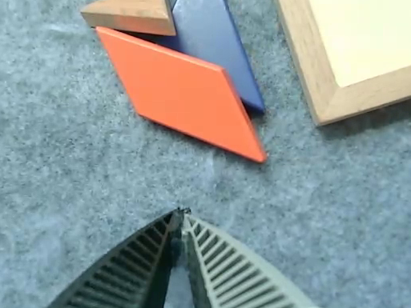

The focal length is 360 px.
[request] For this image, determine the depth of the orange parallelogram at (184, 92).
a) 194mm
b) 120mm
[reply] b) 120mm
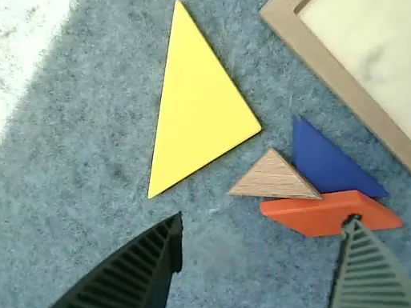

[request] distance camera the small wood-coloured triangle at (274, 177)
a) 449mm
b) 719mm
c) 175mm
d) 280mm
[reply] c) 175mm
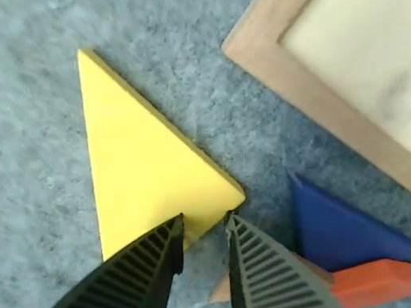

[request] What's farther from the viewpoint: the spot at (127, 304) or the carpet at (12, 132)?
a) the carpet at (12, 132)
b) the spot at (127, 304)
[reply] a) the carpet at (12, 132)
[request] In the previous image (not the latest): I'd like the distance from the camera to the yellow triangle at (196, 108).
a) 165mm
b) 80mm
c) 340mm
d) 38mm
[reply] a) 165mm
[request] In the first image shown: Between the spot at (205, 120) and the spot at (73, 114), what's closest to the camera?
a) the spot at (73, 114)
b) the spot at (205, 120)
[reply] b) the spot at (205, 120)
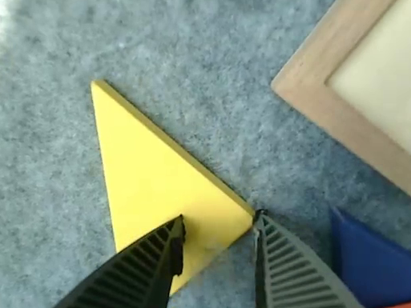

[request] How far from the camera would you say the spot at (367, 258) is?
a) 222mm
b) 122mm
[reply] b) 122mm
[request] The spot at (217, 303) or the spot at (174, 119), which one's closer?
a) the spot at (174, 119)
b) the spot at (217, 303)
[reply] a) the spot at (174, 119)
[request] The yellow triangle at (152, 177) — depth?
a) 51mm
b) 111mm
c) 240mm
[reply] b) 111mm
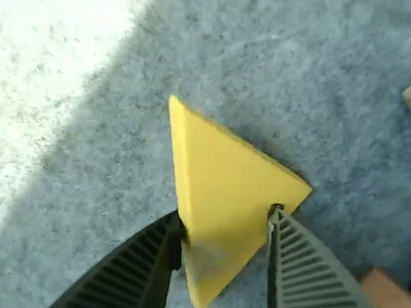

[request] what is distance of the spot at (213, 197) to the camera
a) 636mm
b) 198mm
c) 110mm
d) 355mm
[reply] c) 110mm
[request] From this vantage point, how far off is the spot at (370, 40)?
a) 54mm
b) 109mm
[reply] b) 109mm
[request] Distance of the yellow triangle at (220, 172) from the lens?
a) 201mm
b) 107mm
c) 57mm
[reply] b) 107mm
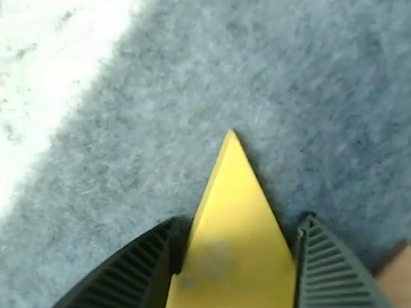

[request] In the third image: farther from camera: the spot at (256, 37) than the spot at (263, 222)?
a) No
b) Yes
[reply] a) No
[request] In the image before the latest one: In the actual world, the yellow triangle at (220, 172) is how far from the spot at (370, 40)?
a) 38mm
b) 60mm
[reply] b) 60mm
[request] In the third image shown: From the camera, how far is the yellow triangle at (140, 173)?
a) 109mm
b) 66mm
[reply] a) 109mm
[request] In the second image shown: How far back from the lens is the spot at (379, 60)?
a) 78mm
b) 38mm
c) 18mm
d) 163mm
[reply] d) 163mm
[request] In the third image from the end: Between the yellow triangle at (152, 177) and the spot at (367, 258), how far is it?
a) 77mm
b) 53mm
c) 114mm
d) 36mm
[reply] a) 77mm
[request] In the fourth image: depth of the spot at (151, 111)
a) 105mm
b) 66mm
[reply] a) 105mm
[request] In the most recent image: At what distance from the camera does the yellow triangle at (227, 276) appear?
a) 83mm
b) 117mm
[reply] b) 117mm
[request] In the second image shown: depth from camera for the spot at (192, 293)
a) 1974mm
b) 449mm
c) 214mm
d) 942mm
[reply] c) 214mm
